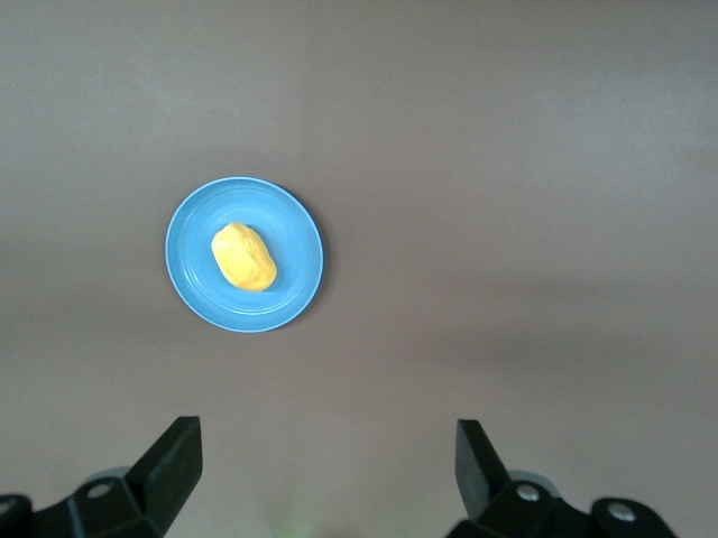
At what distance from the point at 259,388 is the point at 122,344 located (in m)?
0.198

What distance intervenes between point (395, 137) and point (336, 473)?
476 mm

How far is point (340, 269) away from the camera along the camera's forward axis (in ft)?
1.861

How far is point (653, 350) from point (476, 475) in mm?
581

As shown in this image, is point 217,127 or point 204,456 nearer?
point 217,127

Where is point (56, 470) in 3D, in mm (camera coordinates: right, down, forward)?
(-453, 296, 638)

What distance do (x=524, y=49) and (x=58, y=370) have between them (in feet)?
2.444

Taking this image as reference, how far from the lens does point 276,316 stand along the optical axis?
1.859 ft

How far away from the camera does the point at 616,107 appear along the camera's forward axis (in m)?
0.519

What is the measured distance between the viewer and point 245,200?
54.4 centimetres

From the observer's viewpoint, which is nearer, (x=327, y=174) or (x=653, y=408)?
(x=327, y=174)

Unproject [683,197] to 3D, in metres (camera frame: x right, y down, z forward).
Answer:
(0.402, -0.091, 0.537)

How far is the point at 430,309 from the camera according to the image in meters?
0.575

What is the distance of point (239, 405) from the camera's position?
2.005 ft

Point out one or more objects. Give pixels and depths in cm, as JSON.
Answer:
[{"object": "potato", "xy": [244, 257], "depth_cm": 51.5}]

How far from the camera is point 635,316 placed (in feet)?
1.865

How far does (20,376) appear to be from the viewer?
0.609 meters

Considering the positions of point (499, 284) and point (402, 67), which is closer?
point (402, 67)
